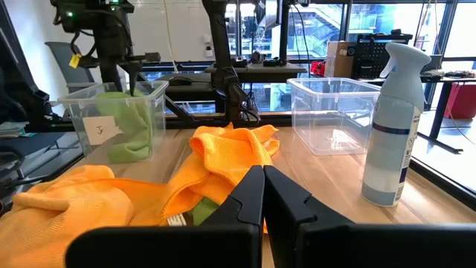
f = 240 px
[INFO] the spray bottle tip-to-tip length (cm): 23.7
[INFO] 3D dist the spray bottle at pixel <399, 108> to the orange towel at pixel <86, 201> (cm): 42.7
[INFO] the orange towel at pixel <86, 201> depth (from camera) (cm): 29.7
